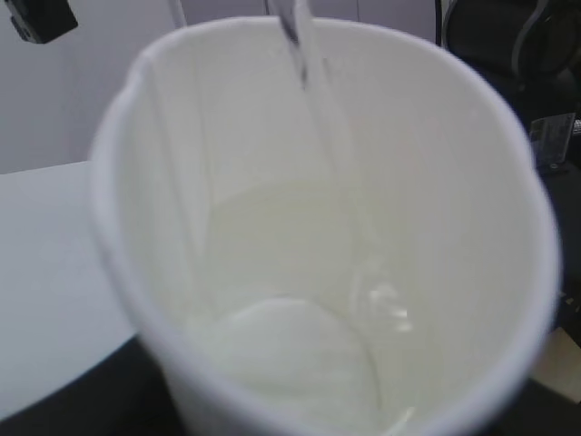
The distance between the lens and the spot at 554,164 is 15.3 inches.
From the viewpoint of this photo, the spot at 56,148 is 26.1 inches away.
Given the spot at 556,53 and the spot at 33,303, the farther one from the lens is the spot at 33,303.
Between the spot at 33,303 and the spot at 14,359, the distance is 2.4 inches.
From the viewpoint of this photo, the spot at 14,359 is 14.9 inches away.
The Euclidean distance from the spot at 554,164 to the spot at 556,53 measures 4.3 inches.
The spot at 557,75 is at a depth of 13.1 inches.
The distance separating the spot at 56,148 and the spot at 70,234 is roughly 8.7 inches.
